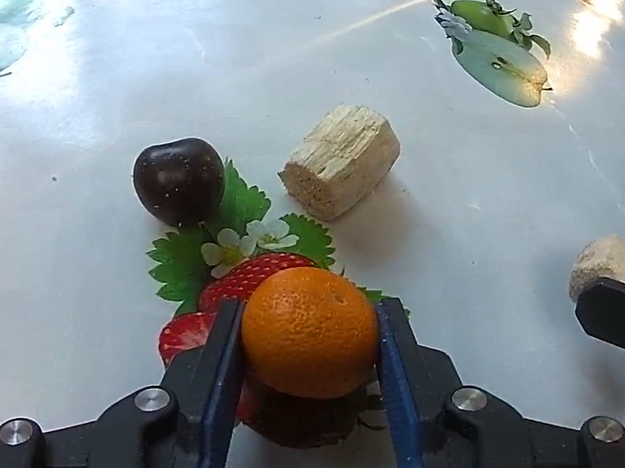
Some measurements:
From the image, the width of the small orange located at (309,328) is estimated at 0.03 m.
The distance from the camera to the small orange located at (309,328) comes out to 0.10 m.
